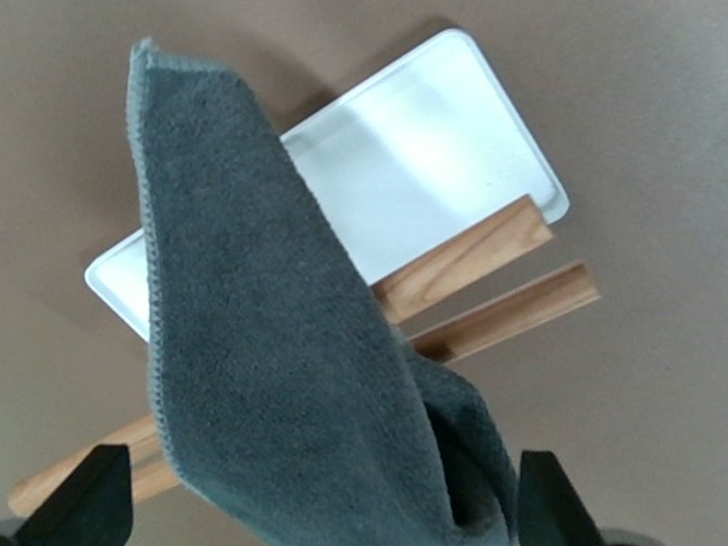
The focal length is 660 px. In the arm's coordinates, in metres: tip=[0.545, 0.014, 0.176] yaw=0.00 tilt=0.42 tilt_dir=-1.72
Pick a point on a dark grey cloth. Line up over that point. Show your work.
Dark grey cloth: at (303, 417)
Spot straight below the gripper: (340, 389)
Offset right in the picture ≈ -0.011 m
Offset up in the picture ≈ -0.006 m
Picture right, in the arm's axes = (cos(yaw), sin(yaw)) = (cos(0.00), sin(0.00)) = (1.000, 0.000)
Picture up, in the arm's axes = (-sin(yaw), cos(yaw)) = (0.000, 1.000)
Move = offset right * picture right + offset up * picture up = -0.011 * (1.000, 0.000) + (-0.006) * (0.000, 1.000) = (-0.011, -0.006) m
Goal = tip + move = (0.545, 0.014) + (-0.011, -0.006) = (0.534, 0.008) m
Length of the move = sqrt((-0.011)^2 + (-0.006)^2) = 0.013 m
Lined up already (within 0.02 m)? 0.013 < 0.02, so yes
